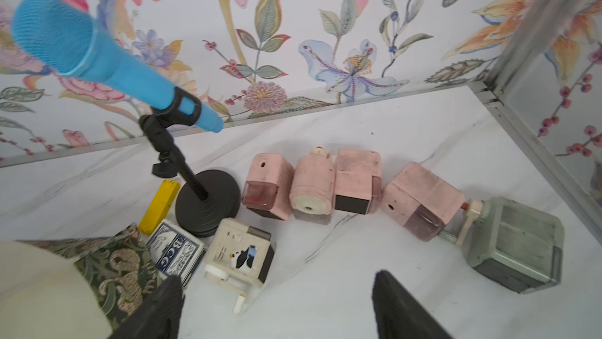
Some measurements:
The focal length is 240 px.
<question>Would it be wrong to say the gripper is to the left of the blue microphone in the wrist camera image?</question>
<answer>yes</answer>
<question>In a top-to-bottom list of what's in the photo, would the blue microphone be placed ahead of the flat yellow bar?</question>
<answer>yes</answer>
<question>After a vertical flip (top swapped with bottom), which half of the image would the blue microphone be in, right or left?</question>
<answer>left</answer>
